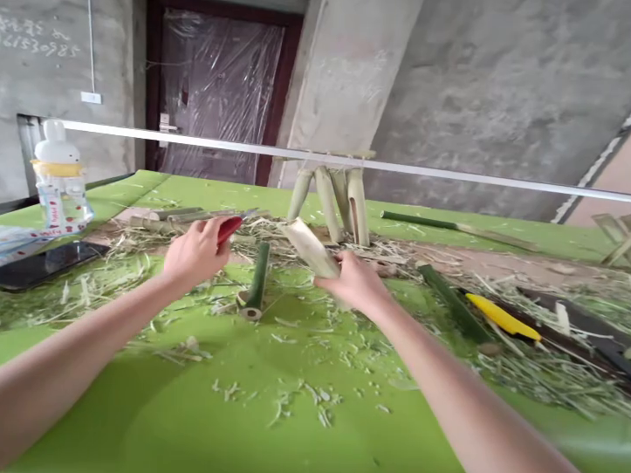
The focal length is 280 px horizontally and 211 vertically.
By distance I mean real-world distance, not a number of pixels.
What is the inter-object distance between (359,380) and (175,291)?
0.758 feet

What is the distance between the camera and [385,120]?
197.3 centimetres

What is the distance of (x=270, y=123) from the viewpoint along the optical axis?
1.84 m

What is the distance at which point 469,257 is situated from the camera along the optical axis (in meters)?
0.84

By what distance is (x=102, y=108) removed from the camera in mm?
1489

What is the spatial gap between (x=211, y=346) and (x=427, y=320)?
0.32m

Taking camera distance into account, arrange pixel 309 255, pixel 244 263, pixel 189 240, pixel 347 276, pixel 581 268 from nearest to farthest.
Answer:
pixel 189 240, pixel 347 276, pixel 309 255, pixel 244 263, pixel 581 268

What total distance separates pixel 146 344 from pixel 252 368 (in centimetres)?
11.7

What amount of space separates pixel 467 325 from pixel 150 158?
2321 millimetres

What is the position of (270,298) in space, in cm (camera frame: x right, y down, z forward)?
(-6.9, 12.1, 42.3)

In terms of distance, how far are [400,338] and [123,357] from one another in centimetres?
27.9

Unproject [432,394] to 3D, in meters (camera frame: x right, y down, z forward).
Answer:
(0.102, 0.188, 0.292)

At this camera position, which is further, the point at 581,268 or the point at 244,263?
the point at 581,268

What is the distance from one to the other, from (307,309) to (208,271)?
17.0 centimetres

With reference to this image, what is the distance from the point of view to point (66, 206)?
0.48 metres

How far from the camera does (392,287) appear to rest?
1.823 feet

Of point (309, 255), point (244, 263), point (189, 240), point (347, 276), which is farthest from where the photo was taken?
point (244, 263)

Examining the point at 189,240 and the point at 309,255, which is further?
the point at 309,255

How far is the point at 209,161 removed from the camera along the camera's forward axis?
6.533ft

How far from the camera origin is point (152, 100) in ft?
5.39

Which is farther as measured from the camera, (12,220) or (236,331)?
(12,220)

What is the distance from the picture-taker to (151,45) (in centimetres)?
144.8

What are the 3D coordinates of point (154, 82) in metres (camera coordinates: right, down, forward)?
(-1.061, -1.356, 1.583)
